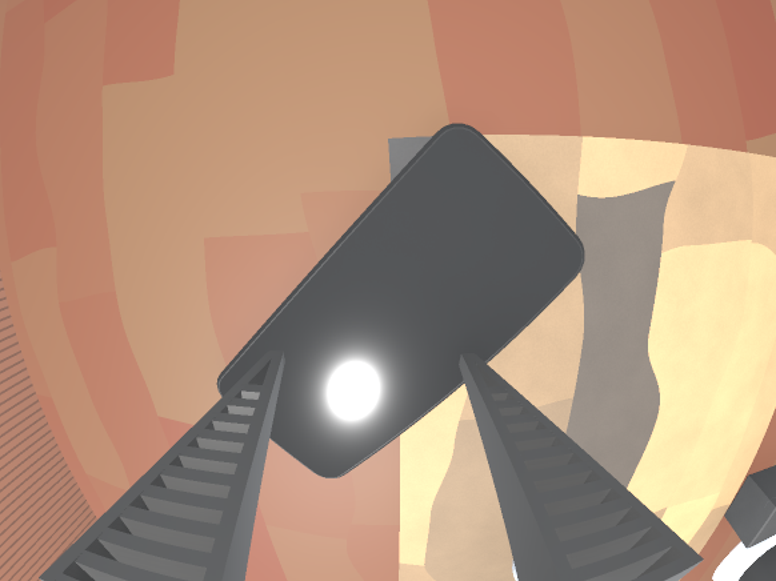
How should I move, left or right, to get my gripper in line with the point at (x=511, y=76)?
Right
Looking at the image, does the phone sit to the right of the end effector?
Yes
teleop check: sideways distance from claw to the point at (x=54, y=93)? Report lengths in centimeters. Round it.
16 centimeters to the left
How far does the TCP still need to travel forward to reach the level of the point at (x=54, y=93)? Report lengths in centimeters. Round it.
Approx. 6 centimeters
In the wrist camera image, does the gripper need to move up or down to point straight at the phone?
Up
